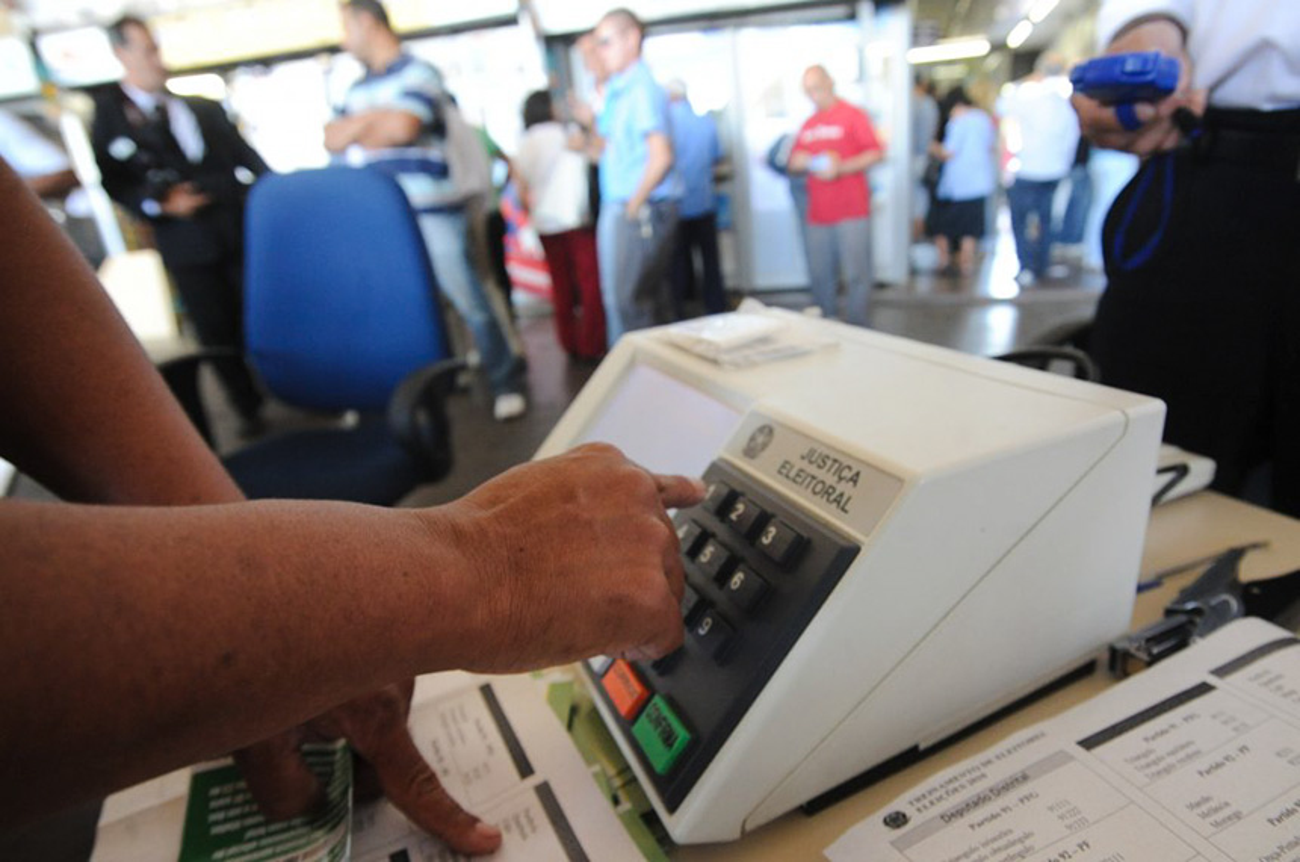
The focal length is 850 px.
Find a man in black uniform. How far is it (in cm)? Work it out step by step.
Location: (182, 192)
Edge pixels: (121, 20), (260, 425)
Size in the image = √((260 − 121)² + (425 − 20)²) = 428 px
Physical size ≈ 175.2 cm
Depth = focal length × physical size ÷ size in the image = 850 × 175.2 ÷ 428 = 347.9 cm
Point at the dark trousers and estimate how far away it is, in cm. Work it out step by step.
Location: (219, 322)
Edge pixels: (201, 265), (250, 418)
Size in the image = √((250 − 201)² + (418 − 265)²) = 161 px
Physical size ≈ 70.5 cm
Depth = focal length × physical size ÷ size in the image = 850 × 70.5 ÷ 161 = 372.2 cm
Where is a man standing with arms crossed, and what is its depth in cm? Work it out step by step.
Location: (634, 182)
Edge pixels: (625, 9), (640, 327)
Size in the image = √((640 − 625)² + (327 − 9)²) = 318 px
Physical size ≈ 136.2 cm
Depth = focal length × physical size ÷ size in the image = 850 × 136.2 ÷ 318 = 364.1 cm
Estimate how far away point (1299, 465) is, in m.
1.476
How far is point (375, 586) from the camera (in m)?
0.770
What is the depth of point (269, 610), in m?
0.739
